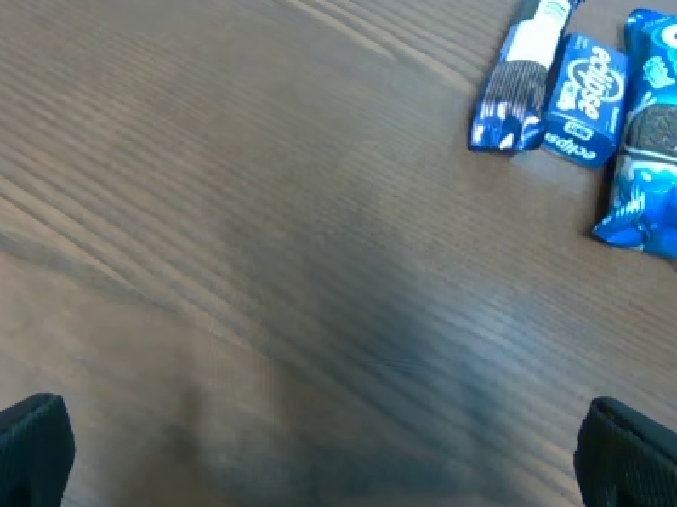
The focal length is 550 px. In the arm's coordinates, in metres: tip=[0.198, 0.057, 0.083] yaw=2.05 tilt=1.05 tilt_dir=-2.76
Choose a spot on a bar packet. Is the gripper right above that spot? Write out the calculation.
Bar packet: pixel (507, 125)
Going straight down, the gripper lands at: (260, 501)
Error right in the image ≈ 0.102 m
Error up in the image ≈ 0.160 m
Image right, in the arm's axes = (cos(yaw), sin(yaw)) = (cos(2.05), sin(2.05)) = (-0.461, 0.887)
Image up, in the arm's axes = (-sin(yaw), cos(yaw)) = (-0.887, -0.461)
Move = error right × image right + error up × image up = 0.102 × (-0.461, 0.887) + 0.160 × (-0.887, -0.461) = (-0.189, 0.017) m
Target = tip + move = (0.198, 0.057) + (-0.189, 0.017) = (0.009, 0.074) m
Length of the move = √((-0.189)² + 0.017²) = 0.190 m
Lined up (within 0.02 m)? 0.190 ≥ 0.02, so no
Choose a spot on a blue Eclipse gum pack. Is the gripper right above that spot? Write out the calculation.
Blue Eclipse gum pack: pixel (582, 118)
Going straight down, the gripper lands at: (260, 501)
Error right in the image ≈ 0.140 m
Error up in the image ≈ 0.168 m
Image right, in the arm's axes = (cos(yaw), sin(yaw)) = (cos(2.05), sin(2.05)) = (-0.461, 0.887)
Image up, in the arm's axes = (-sin(yaw), cos(yaw)) = (-0.887, -0.461)
Move = error right × image right + error up × image up = 0.140 × (-0.461, 0.887) + 0.168 × (-0.887, -0.461) = (-0.214, 0.047) m
Target = tip + move = (0.198, 0.057) + (-0.214, 0.047) = (-0.016, 0.104) m
Length of the move = √((-0.214)² + 0.047²) = 0.219 m
Lined up (within 0.02 m)? 0.219 ≥ 0.02, so no
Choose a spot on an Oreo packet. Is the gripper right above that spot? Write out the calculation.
Oreo packet: pixel (662, 222)
Going straight down, the gripper lands at: (260, 501)
Error right in the image ≈ 0.158 m
Error up in the image ≈ 0.107 m
Image right, in the arm's axes = (cos(yaw), sin(yaw)) = (cos(2.05), sin(2.05)) = (-0.461, 0.887)
Image up, in the arm's axes = (-sin(yaw), cos(yaw)) = (-0.887, -0.461)
Move = error right × image right + error up × image up = 0.158 × (-0.461, 0.887) + 0.107 × (-0.887, -0.461) = (-0.168, 0.091) m
Target = tip + move = (0.198, 0.057) + (-0.168, 0.091) = (0.030, 0.148) m
Length of the move = √((-0.168)² + 0.091²) = 0.191 m
Lined up (within 0.02 m)? 0.191 ≥ 0.02, so no
